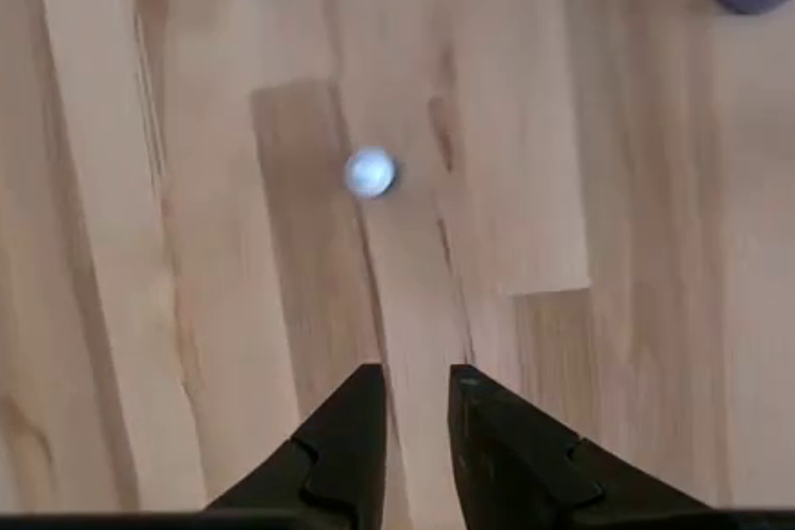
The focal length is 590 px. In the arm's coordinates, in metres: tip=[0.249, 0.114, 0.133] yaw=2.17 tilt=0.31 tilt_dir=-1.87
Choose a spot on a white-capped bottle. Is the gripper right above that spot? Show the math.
White-capped bottle: pixel (369, 173)
Going straight down, the gripper lands at: (458, 290)
Offset right in the image ≈ -0.030 m
Offset up in the image ≈ 0.046 m
Image right, in the arm's axes = (cos(yaw), sin(yaw)) = (cos(2.17), sin(2.17)) = (-0.564, 0.826)
Image up, in the arm's axes = (-sin(yaw), cos(yaw)) = (-0.826, -0.564)
Move = offset right × image right + offset up × image up = -0.030 × (-0.564, 0.826) + 0.046 × (-0.826, -0.564) = (-0.021, -0.051) m
New position = tip + move = (0.249, 0.114) + (-0.021, -0.051) = (0.228, 0.063) m
Length of the move = √((-0.021)² + (-0.051)²) = 0.055 m
Lined up (within 0.02 m)? 0.055 ≥ 0.02, so no
